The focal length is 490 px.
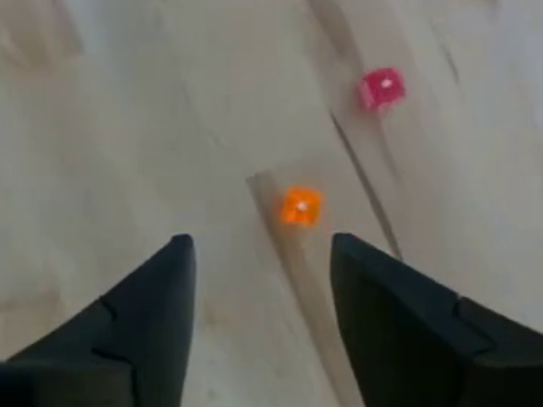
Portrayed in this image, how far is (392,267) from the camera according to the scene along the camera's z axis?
9.0 cm

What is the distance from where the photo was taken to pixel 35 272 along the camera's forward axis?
0.198m

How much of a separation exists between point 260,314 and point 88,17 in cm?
15.0

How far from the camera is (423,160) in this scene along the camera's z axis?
20.9cm

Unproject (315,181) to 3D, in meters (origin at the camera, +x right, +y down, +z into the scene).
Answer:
(0.018, -0.009, 0.206)

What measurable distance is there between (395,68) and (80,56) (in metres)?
0.137

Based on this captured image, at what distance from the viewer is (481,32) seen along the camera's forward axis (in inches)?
8.47

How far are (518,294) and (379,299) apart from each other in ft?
0.480

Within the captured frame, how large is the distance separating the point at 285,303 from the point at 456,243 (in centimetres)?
7.3

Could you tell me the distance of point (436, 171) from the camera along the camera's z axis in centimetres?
20.8

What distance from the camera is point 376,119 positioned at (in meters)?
0.210

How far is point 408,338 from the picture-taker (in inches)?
2.91

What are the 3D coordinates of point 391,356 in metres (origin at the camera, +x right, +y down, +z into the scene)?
(0.018, 0.024, 0.079)

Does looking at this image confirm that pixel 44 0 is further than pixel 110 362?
Yes

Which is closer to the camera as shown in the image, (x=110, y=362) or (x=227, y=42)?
(x=110, y=362)

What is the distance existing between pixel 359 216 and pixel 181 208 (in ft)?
0.240

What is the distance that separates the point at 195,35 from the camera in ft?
0.693

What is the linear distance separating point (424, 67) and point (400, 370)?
166mm

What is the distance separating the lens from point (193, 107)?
208 millimetres

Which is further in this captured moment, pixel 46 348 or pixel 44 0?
pixel 44 0

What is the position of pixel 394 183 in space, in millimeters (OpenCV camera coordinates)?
(50, -9, 207)
